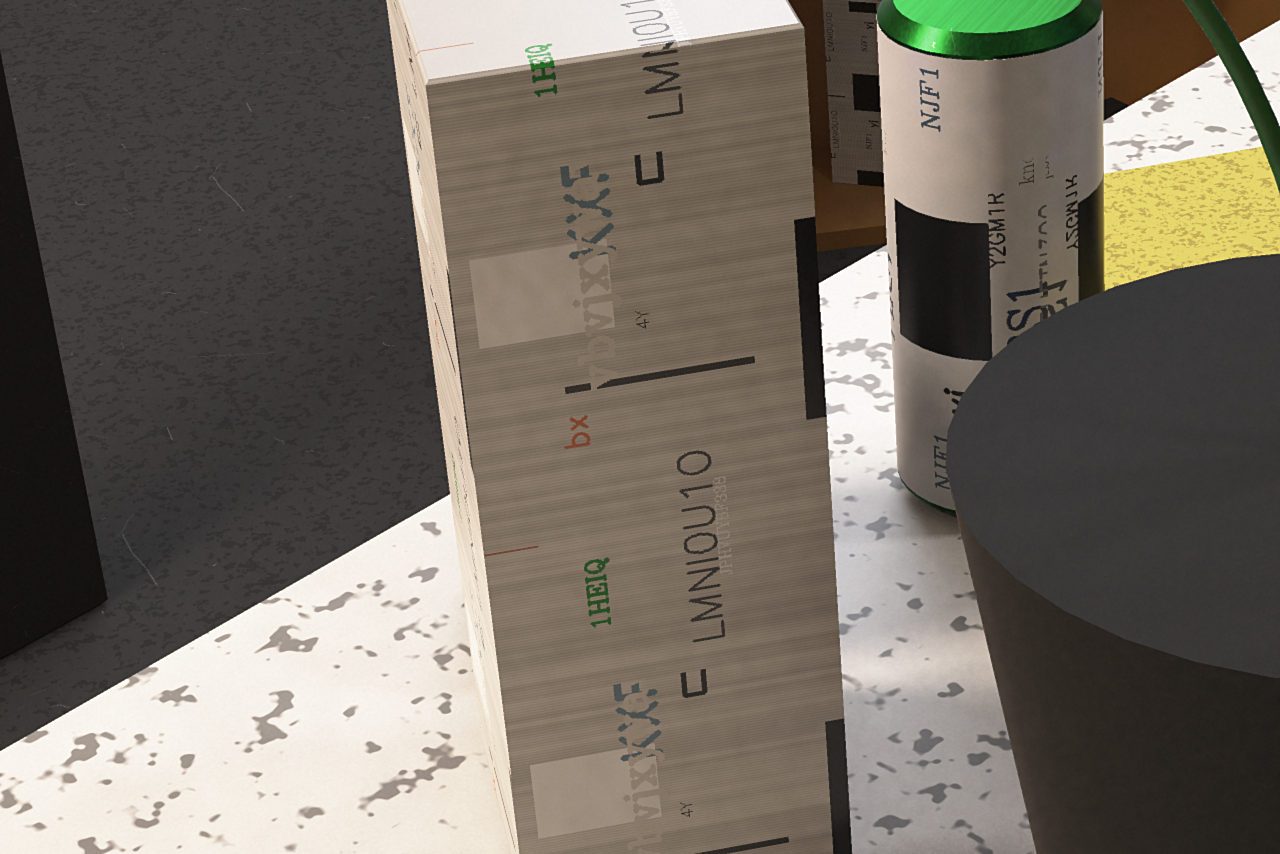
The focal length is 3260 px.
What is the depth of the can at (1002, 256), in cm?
78.5
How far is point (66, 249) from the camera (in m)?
2.697
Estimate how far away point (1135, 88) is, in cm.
271.8
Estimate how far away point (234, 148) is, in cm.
283.8
